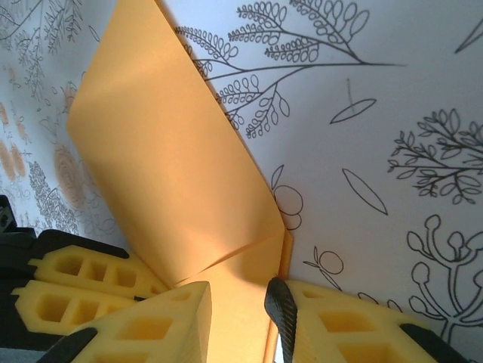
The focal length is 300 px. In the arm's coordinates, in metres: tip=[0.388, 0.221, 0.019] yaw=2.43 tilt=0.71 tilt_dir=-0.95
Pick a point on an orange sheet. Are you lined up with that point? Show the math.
Orange sheet: pixel (186, 194)
Where the gripper would land if lowered vertically: (258, 284)
Error right in the picture ≈ -0.033 m
Error up in the picture ≈ 0.024 m
Picture right, in the arm's axes = (cos(yaw), sin(yaw)) = (cos(2.43), sin(2.43)) = (-0.757, 0.653)
Picture up, in the arm's axes = (-sin(yaw), cos(yaw)) = (-0.653, -0.757)
Move = error right × picture right + error up × picture up = -0.033 × (-0.757, 0.653) + 0.024 × (-0.653, -0.757) = (0.009, -0.040) m
Goal = tip + move = (0.388, 0.221) + (0.009, -0.040) = (0.397, 0.181) m
Distance to move = √(0.009² + (-0.040)²) = 0.041 m
Lined up (within 0.02 m)? 0.041 ≥ 0.02, so no
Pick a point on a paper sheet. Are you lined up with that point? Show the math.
Paper sheet: pixel (322, 153)
Where the gripper would land if lowered vertically: (258, 284)
Error right in the picture ≈ 0.020 m
Error up in the picture ≈ 0.046 m
Picture right, in the arm's axes = (cos(yaw), sin(yaw)) = (cos(2.43), sin(2.43)) = (-0.757, 0.653)
Picture up, in the arm's axes = (-sin(yaw), cos(yaw)) = (-0.653, -0.757)
Move = error right × picture right + error up × picture up = 0.020 × (-0.757, 0.653) + 0.046 × (-0.653, -0.757) = (-0.045, -0.022) m
Goal = tip + move = (0.388, 0.221) + (-0.045, -0.022) = (0.343, 0.199) m
Distance to move = √((-0.045)² + (-0.022)²) = 0.050 m
Lined up (within 0.02 m)? 0.050 ≥ 0.02, so no
